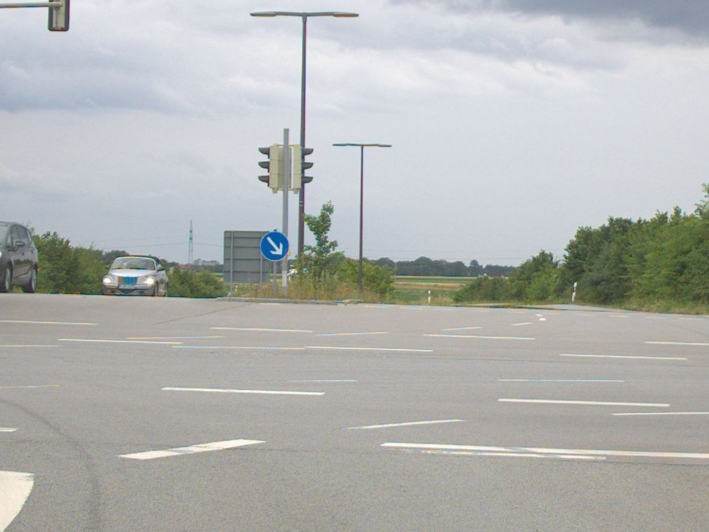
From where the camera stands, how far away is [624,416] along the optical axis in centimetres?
1681

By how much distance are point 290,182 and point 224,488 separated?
3230cm

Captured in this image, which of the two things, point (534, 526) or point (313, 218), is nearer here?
point (534, 526)

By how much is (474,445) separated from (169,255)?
53313 mm

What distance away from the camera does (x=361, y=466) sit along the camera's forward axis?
1297 centimetres

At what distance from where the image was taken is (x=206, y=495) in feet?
37.9

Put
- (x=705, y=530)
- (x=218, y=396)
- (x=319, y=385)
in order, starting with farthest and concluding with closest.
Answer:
(x=319, y=385)
(x=218, y=396)
(x=705, y=530)

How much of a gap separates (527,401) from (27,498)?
7.45m

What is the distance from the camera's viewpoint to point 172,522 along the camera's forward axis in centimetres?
1038

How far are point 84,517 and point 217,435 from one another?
13.0ft

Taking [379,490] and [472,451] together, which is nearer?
[379,490]

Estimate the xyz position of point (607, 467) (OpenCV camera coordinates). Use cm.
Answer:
(163, 129, 1334)

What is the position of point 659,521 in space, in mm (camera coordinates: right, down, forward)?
(1636, 1360, 11070)

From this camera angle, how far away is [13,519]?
10.4 m

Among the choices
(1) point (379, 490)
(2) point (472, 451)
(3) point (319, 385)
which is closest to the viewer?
(1) point (379, 490)

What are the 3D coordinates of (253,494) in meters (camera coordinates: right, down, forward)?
(-0.56, 1.26, 11.52)

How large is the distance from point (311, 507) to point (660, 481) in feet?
8.69

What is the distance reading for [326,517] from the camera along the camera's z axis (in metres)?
10.8

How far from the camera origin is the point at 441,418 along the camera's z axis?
1623cm

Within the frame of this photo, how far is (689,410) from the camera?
1758cm

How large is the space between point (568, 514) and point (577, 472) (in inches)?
68.1

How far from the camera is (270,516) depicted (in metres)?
10.8
